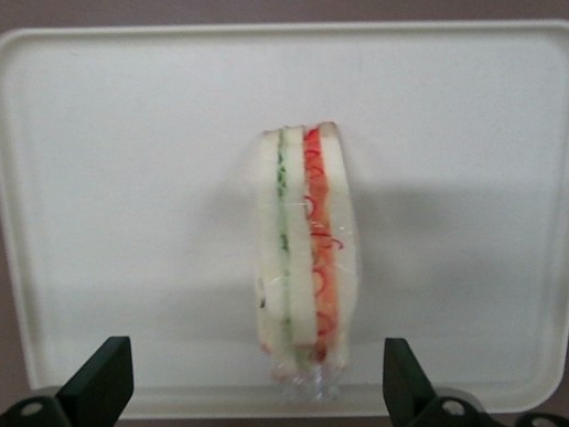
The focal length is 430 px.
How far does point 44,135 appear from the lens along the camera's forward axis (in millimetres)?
275

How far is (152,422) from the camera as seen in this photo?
0.325 meters

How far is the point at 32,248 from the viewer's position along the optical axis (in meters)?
0.293

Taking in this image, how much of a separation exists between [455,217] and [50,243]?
0.897 ft

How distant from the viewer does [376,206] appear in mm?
282

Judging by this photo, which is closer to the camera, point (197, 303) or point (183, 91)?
point (183, 91)

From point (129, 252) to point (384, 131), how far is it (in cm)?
18.7

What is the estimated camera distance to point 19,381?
1.045 ft

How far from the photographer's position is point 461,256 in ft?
0.946

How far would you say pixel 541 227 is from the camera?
0.925 feet

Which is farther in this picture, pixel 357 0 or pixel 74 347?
pixel 74 347

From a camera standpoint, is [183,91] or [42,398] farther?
[183,91]

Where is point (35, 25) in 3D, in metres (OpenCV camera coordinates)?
(-0.152, -0.115, 0.262)

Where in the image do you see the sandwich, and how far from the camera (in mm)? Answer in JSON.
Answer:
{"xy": [304, 267], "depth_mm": 215}

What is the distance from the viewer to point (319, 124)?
0.886ft

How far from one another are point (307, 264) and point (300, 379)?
0.178ft

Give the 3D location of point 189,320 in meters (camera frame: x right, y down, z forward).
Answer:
(-0.067, 0.075, 0.304)

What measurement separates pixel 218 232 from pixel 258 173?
5.6 cm
